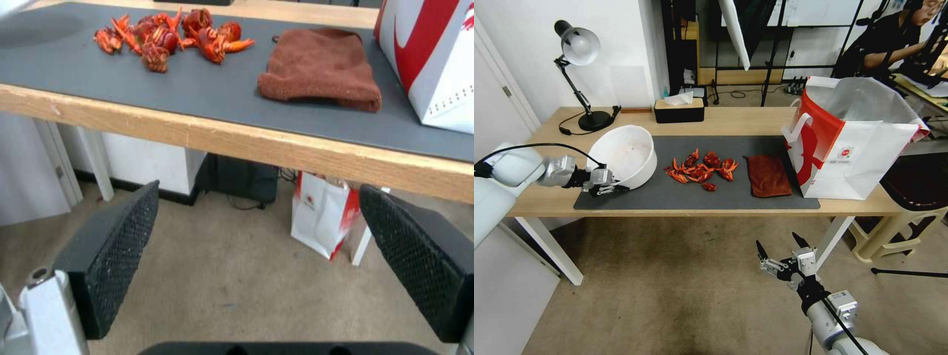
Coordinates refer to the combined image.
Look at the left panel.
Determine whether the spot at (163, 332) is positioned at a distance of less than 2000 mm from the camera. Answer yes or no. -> Yes.
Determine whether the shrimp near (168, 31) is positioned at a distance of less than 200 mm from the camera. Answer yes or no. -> No.
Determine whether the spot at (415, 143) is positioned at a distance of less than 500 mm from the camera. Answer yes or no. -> Yes.
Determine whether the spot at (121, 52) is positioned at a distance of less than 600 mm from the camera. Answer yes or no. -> Yes.
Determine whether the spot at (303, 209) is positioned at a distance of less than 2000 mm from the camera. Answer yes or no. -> Yes.
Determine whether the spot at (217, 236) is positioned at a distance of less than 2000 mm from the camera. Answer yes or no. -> Yes.
